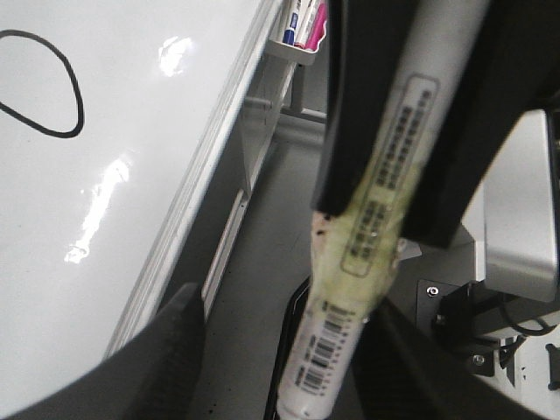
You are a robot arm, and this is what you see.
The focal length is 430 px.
### pixel (113, 242) or pixel (333, 276) nearer to camera
Format: JSON
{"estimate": "pixel (333, 276)"}

### does pixel (58, 58) exceed 400 mm in distance from the camera
Format: JSON
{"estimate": false}

### Q: distance between the pale cylindrical marker at (367, 235) and pixel (353, 224) (millimeters)? Format: JSON
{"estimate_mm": 4}

### Depth reading at the pale cylindrical marker at (367, 235) (millimeters)? Format: JSON
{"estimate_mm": 87}

### Estimate depth: pixel (427, 344). Measure in millimeters. Format: JSON
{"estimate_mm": 83}

### Tell me the distance from the viewpoint to pixel (255, 323). Measure in millimeters. Format: JSON
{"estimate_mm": 1141}

### How far away from the viewer does pixel (481, 44) sit (millimeters)? Format: JSON
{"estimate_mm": 75}

### Looking at this photo, what's the depth of pixel (353, 224) (millimeters)? Format: JSON
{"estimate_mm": 87}

